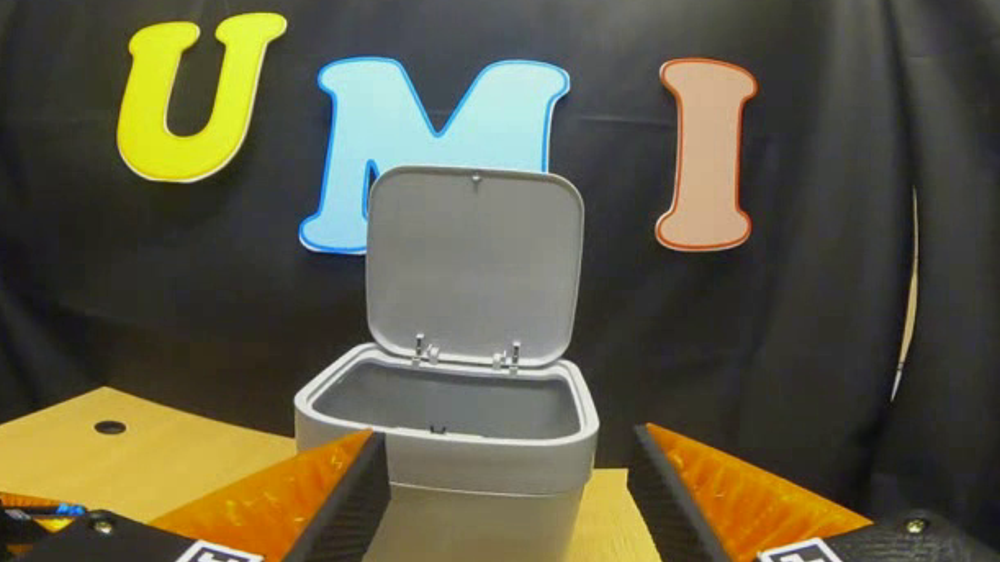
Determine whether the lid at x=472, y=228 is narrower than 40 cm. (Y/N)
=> Y.
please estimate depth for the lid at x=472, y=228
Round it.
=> I'd say 46 cm.
